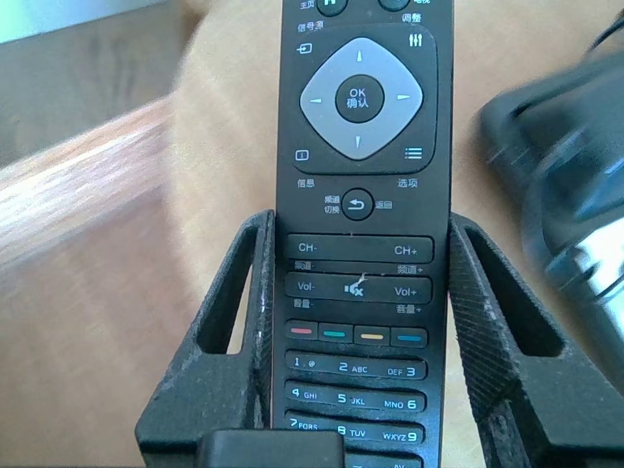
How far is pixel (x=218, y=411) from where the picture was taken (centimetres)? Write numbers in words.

Seven centimetres

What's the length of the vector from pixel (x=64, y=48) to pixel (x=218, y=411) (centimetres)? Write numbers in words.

One hundred four centimetres

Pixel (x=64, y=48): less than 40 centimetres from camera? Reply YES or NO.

NO

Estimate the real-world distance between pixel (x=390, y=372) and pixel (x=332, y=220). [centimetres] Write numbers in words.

Four centimetres

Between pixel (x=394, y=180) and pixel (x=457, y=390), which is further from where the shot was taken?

Pixel (x=457, y=390)

